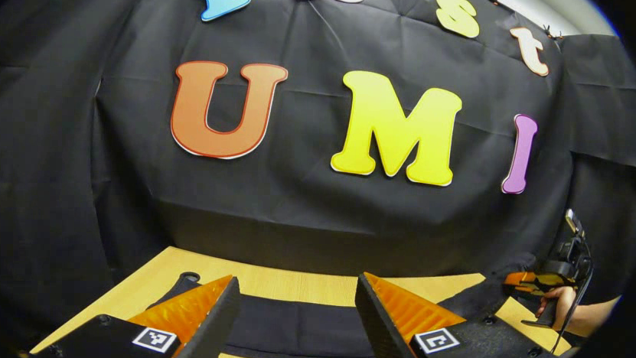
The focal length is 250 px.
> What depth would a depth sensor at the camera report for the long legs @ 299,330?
16.0 inches
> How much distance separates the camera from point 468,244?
25.8 inches
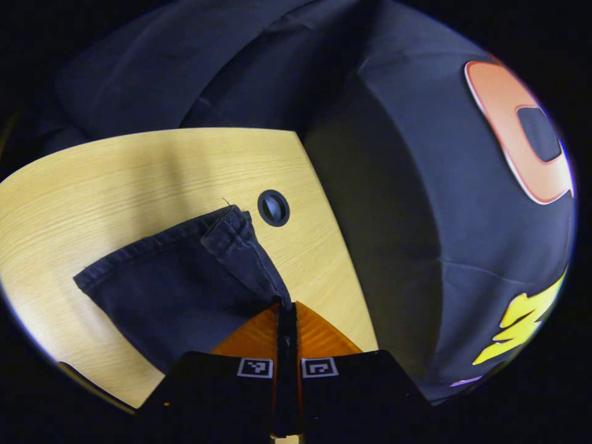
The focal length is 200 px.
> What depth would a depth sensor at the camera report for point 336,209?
13.2 inches
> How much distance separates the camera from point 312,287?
11.4 inches
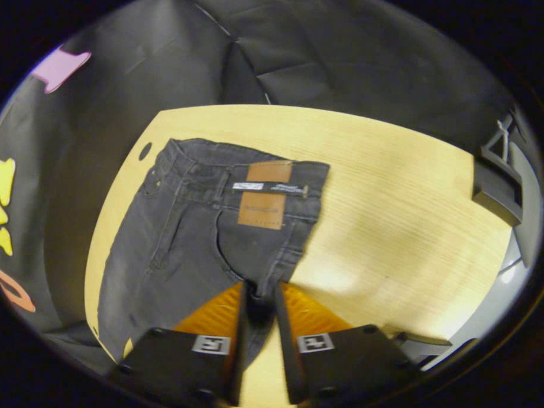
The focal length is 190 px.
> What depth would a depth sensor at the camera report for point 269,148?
7.9 inches
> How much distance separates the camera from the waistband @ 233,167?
8.1 inches
